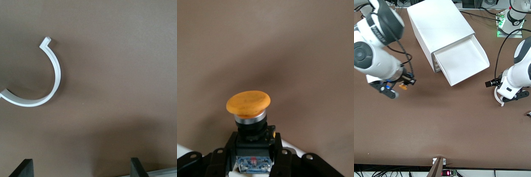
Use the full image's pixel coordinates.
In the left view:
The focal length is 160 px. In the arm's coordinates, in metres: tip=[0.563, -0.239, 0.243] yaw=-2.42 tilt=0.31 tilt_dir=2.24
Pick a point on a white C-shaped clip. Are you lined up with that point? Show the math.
White C-shaped clip: pixel (57, 75)
Spot straight below the gripper: (90, 85)
Offset right in the image ≈ -0.072 m
Offset up in the image ≈ 0.032 m
Image right, in the arm's axes = (cos(yaw), sin(yaw)) = (cos(-2.42), sin(-2.42)) = (-0.751, -0.661)
Image up, in the arm's axes = (-sin(yaw), cos(yaw)) = (0.661, -0.751)
Move = offset right × image right + offset up × image up = -0.072 × (-0.751, -0.661) + 0.032 × (0.661, -0.751) = (0.075, 0.024) m
Goal = tip + move = (0.563, -0.239) + (0.075, 0.024) = (0.638, -0.215) m
Length of the move = √(0.075² + 0.024²) = 0.079 m
Lined up (within 0.02 m)? 0.079 ≥ 0.02, so no
